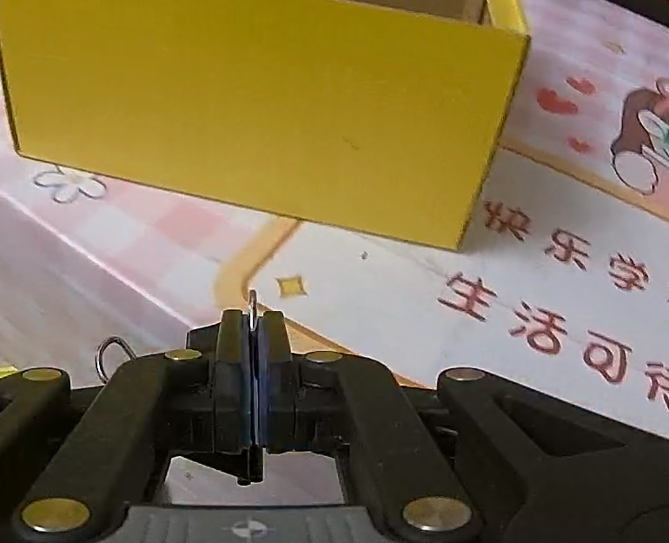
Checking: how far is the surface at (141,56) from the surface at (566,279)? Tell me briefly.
Just about 241 millimetres.
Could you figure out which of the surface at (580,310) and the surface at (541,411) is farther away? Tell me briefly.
The surface at (580,310).
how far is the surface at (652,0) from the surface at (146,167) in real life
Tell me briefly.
Around 630 millimetres, point to point.
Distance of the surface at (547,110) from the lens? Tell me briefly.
Estimated at 447 millimetres.
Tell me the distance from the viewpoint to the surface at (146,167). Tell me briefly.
Close to 321 millimetres.
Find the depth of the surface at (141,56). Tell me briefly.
Close to 272 millimetres.
